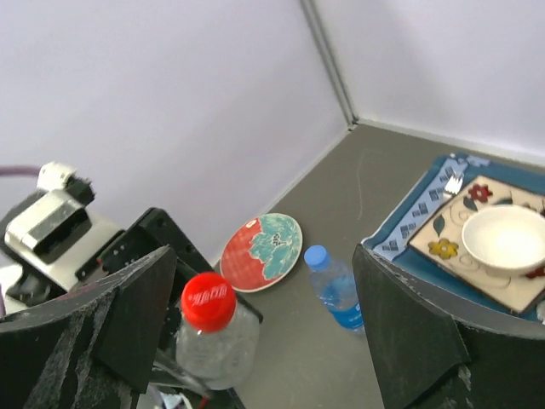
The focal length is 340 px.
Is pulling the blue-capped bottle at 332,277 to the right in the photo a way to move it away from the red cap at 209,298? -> yes
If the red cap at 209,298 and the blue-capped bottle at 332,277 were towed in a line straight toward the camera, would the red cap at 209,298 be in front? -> yes
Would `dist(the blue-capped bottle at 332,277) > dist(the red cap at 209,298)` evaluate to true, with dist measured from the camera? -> yes
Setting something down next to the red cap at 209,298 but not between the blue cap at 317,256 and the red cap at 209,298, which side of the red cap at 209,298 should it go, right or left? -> left
